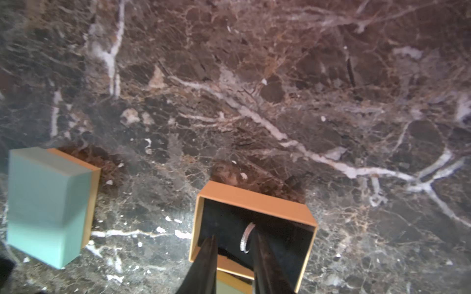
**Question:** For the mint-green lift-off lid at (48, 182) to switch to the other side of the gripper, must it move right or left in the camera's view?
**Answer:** Right

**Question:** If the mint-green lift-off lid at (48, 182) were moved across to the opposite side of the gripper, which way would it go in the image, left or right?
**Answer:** Right

